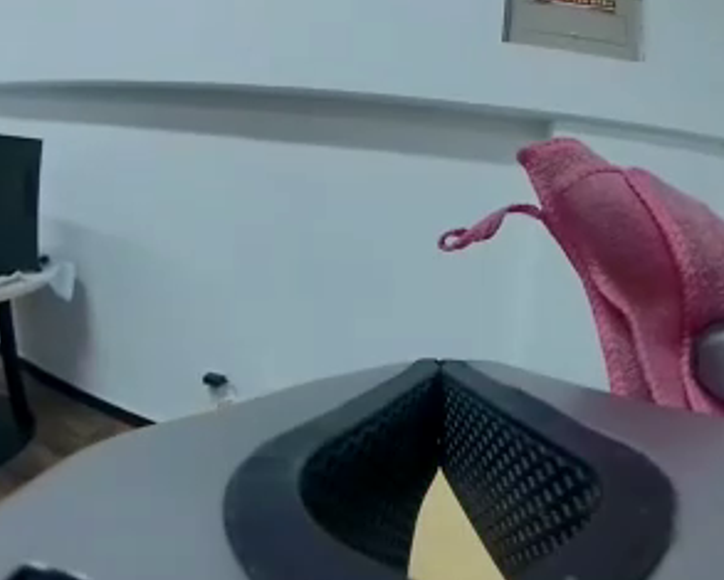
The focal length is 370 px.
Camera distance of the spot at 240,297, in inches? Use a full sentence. Along the camera's viewing axis, the spot at 240,297 is 54.7 in out.
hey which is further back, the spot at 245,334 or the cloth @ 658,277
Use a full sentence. Comparing the cloth @ 658,277 and the spot at 245,334, the more distant object is the spot at 245,334.
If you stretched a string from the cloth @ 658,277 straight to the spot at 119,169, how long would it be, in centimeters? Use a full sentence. distance from the cloth @ 658,277 to the spot at 119,169 is roughly 175.3 cm
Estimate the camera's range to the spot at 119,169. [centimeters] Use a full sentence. The spot at 119,169 has a depth from the camera of 139.1 cm.
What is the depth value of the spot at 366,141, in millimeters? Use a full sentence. From the lens, the spot at 366,141 is about 1161 mm away.
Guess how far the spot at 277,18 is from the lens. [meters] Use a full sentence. Relative to the camera, the spot at 277,18 sits at a depth of 0.973 m.
